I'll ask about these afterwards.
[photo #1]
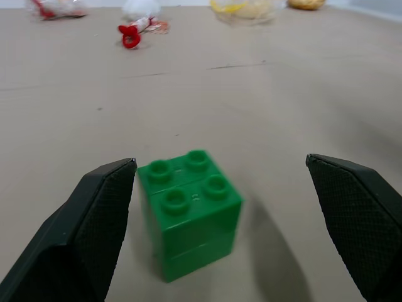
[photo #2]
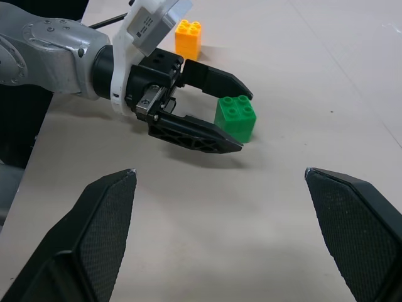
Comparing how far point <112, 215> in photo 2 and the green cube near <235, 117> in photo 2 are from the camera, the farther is the green cube near <235, 117> in photo 2.
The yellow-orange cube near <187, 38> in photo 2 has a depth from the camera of 0.31 meters.
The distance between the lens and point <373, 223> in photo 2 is 0.07 meters.
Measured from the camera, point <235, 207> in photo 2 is 0.21 meters away.
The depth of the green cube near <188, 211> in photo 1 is 0.09 meters.
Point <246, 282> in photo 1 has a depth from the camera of 0.11 meters.
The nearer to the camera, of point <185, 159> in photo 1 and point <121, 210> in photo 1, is point <121, 210> in photo 1.
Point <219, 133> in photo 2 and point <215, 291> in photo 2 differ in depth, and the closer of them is point <215, 291> in photo 2.
